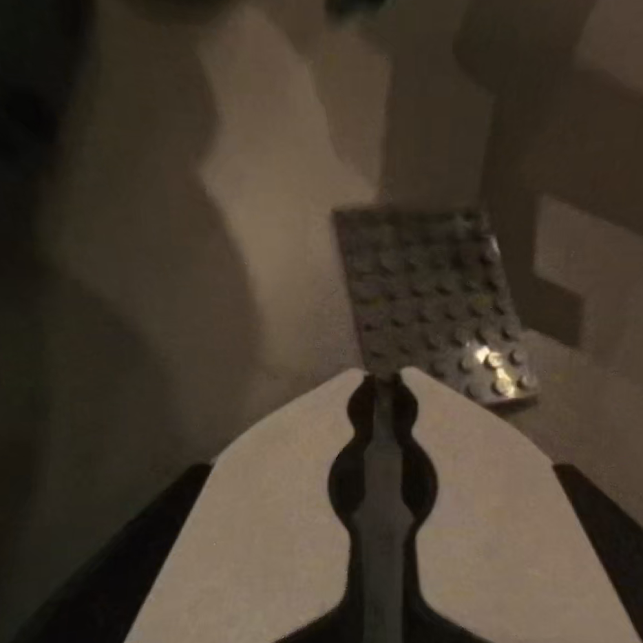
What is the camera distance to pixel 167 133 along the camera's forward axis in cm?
22.2

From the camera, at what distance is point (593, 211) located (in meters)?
0.17

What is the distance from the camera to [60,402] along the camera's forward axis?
19.7 cm

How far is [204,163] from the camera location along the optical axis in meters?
0.21

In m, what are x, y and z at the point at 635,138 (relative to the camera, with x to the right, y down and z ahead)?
(0.099, -0.056, 0.175)

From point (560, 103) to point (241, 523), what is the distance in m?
0.17

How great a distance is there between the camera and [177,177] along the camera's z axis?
0.21 m

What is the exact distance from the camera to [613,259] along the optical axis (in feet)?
0.54

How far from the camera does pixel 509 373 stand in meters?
0.16

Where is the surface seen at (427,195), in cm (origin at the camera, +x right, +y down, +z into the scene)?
(3.6, -3.9, 18.7)

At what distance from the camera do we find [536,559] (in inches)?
2.77

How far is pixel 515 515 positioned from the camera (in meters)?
0.08

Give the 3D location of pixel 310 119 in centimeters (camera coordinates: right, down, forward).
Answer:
(-0.2, -6.7, 20.8)
